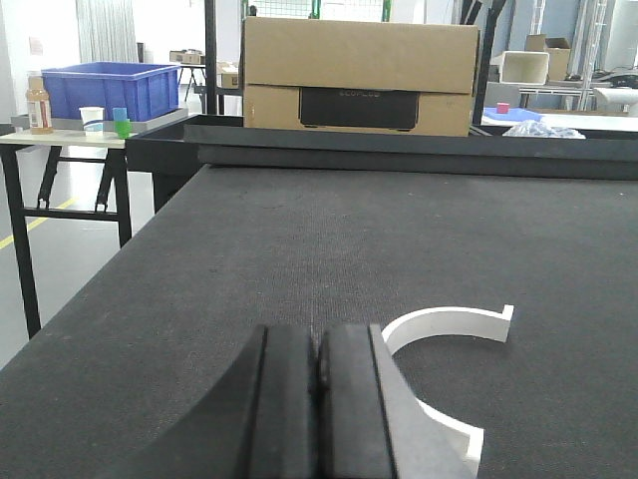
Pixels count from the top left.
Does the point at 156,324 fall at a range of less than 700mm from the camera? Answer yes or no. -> yes
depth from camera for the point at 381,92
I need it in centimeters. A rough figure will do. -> I'd estimate 101cm.
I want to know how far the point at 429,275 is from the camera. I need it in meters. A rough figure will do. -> The camera is 0.55m from the point at 429,275.
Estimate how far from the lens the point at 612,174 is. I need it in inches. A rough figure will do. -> Around 40in.
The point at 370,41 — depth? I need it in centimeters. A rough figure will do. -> Somewhere near 99cm.
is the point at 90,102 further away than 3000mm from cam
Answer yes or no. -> no
